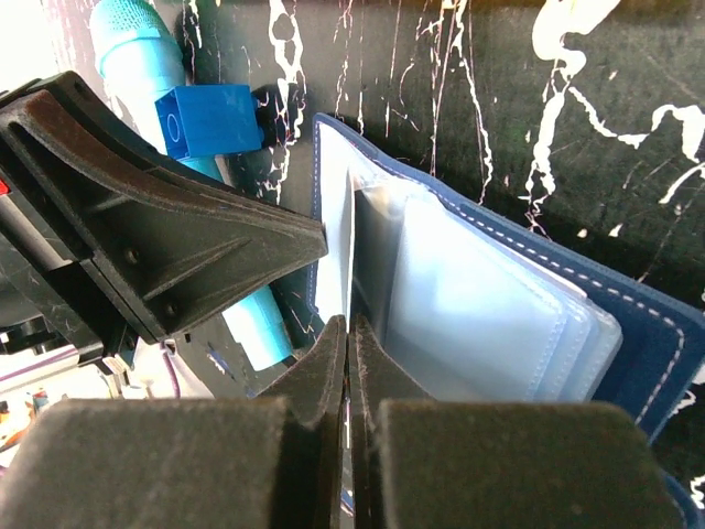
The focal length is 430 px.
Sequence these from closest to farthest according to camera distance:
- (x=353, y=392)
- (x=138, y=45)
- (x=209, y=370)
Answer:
(x=353, y=392), (x=138, y=45), (x=209, y=370)

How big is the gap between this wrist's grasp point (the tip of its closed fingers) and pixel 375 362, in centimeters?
5.0

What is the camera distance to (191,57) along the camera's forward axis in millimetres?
266

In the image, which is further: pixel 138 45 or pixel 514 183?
pixel 138 45

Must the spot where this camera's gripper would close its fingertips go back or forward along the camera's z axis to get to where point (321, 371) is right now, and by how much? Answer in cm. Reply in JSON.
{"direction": "back", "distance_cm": 5.6}

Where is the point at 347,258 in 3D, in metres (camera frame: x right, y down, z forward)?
(-0.002, -0.004, 0.177)

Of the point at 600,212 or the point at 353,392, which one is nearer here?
the point at 353,392

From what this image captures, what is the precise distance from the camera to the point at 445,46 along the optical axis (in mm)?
133

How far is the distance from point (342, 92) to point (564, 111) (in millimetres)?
91

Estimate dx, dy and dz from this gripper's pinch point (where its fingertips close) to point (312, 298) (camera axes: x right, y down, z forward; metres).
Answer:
(-0.021, -0.004, 0.085)

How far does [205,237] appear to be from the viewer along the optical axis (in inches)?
6.88

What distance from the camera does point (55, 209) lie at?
0.460 feet

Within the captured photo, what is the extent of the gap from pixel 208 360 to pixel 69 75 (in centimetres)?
30.5

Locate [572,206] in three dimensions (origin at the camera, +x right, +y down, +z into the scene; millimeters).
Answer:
(60, -17, 118)

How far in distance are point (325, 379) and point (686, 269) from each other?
0.089 m

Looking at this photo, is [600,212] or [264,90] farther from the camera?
[264,90]

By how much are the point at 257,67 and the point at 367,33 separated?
0.081 meters

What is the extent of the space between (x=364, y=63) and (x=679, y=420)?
150 millimetres

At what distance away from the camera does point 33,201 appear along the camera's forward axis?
133mm

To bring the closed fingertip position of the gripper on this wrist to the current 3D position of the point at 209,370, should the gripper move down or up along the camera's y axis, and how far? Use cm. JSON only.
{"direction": "down", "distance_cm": 8.0}

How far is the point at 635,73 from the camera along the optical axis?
9.9 centimetres

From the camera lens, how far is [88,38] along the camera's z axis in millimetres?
418

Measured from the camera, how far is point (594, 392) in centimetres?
11.4

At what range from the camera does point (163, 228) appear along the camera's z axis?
0.167 meters

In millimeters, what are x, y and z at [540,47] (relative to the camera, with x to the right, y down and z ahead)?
(49, -58, 112)

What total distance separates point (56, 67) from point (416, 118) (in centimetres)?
62.9

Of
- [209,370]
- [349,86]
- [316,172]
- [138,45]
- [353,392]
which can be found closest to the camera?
[353,392]
